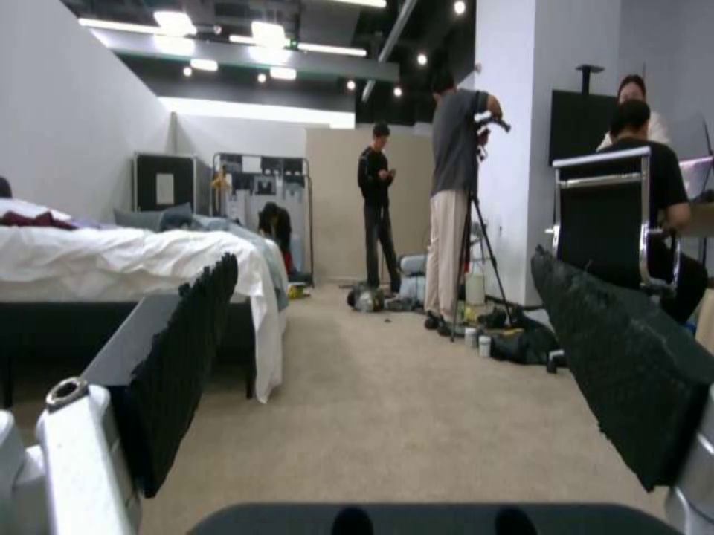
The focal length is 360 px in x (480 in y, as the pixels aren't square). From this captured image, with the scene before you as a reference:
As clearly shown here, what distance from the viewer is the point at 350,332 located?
9.504 feet

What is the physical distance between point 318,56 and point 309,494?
7.098 meters

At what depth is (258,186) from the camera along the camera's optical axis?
5.460 m

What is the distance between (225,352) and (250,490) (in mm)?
722

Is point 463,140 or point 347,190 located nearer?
point 463,140

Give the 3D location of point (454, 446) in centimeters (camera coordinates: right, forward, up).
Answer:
(35.2, 133.8, -50.7)

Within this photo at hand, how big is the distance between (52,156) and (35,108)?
341 mm

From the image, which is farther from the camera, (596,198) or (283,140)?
(283,140)

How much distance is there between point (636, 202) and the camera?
1813 mm

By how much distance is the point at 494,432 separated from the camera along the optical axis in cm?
145.3

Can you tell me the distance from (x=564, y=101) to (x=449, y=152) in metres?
1.823

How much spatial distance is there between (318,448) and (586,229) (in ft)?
5.552

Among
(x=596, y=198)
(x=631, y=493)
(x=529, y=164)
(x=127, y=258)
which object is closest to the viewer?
(x=631, y=493)

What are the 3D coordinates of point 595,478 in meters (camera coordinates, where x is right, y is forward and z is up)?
(0.771, 1.175, -0.527)

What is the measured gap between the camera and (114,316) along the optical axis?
1.560 m

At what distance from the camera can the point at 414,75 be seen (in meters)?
7.612

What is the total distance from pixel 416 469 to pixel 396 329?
1.864m

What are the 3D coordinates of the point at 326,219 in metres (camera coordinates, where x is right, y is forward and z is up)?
(-0.521, 5.784, 0.542)

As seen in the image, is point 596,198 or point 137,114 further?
point 137,114

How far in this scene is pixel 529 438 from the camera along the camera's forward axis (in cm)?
141.1

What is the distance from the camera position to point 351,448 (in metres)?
1.304

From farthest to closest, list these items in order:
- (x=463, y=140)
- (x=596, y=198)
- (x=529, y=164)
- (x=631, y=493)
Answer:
(x=529, y=164) > (x=463, y=140) > (x=596, y=198) > (x=631, y=493)

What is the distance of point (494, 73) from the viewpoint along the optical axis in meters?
4.484
